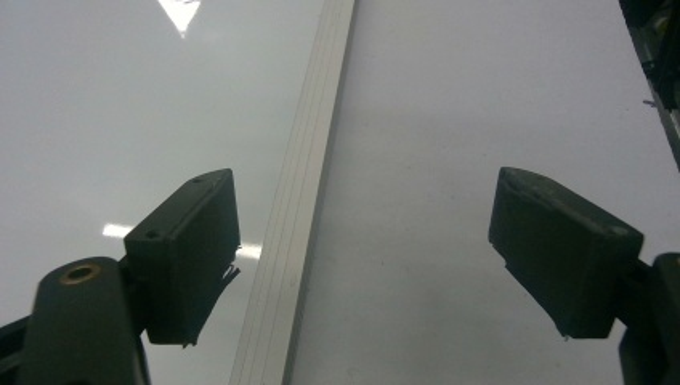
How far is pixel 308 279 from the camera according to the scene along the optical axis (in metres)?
0.130

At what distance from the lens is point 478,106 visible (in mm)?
168

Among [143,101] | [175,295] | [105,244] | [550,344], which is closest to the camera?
[175,295]

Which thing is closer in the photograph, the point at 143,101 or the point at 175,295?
the point at 175,295

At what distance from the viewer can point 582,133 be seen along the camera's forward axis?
0.157m

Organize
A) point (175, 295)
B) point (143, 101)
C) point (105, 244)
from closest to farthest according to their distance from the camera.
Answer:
point (175, 295) → point (105, 244) → point (143, 101)

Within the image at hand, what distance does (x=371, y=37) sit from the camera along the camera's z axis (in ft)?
0.640

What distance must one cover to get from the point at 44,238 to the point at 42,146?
5.4cm

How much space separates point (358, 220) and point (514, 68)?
117mm

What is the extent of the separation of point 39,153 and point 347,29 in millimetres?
166

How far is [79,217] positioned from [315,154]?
4.24 inches

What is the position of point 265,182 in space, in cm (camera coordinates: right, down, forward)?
(-3.3, -0.4, 15.4)

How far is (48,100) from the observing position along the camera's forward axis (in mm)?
188

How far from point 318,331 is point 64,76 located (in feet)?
0.660

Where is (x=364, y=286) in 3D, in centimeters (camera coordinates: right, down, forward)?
(1.0, 3.5, 13.0)

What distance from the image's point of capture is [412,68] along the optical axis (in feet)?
0.597

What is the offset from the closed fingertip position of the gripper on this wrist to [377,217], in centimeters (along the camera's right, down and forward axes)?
(0.7, 0.4, 3.1)

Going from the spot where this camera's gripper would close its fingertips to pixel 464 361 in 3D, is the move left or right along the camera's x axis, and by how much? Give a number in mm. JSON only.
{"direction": "right", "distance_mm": 33}

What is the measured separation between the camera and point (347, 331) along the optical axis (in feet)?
0.404

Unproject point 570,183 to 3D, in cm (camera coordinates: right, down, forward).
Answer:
(9.7, -0.4, 14.5)

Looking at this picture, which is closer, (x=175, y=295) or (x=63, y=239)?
(x=175, y=295)

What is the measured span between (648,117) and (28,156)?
0.296 m

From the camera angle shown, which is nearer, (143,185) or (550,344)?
(550,344)

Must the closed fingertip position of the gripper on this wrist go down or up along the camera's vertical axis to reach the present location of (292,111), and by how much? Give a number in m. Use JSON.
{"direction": "up", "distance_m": 0.047}

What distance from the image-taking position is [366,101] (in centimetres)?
17.3

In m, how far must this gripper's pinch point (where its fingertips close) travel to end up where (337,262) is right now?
0.032

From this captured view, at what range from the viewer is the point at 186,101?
0.181 m
